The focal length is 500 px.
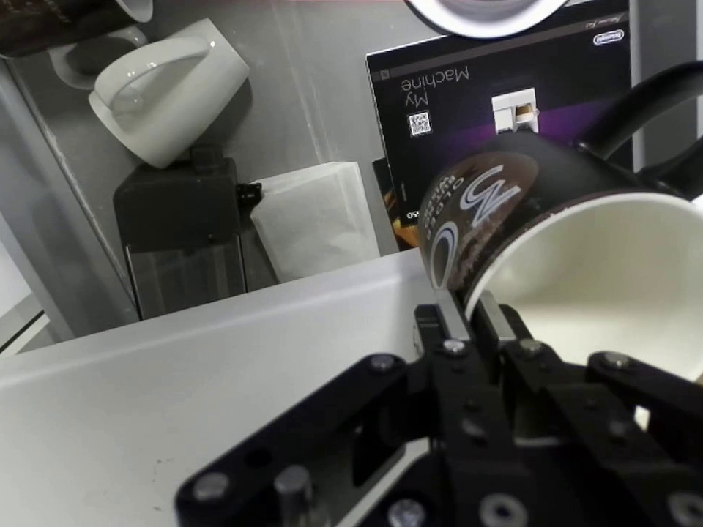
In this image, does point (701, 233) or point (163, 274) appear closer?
point (701, 233)

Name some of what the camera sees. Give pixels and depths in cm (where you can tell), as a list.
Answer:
- tipped white mug (174, 102): 35.7 cm
- white packet (317, 219): 43.0 cm
- dark container (178, 202): 37.3 cm
- dark mug (526, 183)

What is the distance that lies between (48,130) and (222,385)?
28.8cm

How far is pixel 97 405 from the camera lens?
11.71 inches

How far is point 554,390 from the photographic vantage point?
0.330 feet

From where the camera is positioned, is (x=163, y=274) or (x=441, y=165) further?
(x=441, y=165)

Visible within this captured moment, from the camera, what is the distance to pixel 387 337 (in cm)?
28.2

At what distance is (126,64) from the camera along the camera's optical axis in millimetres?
317

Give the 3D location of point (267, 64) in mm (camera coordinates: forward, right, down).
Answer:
(406, -67, -161)

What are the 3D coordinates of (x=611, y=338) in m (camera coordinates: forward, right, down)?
(0.200, 0.105, 0.030)

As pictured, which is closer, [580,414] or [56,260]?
[580,414]

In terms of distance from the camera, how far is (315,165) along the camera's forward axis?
43.9 centimetres

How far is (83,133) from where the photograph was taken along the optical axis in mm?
428

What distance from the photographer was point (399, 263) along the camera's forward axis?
0.28 metres

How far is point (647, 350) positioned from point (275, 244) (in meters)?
0.31

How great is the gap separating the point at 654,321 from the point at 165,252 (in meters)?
0.33

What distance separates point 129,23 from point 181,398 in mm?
252

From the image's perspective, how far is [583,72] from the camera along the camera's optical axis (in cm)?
40.5
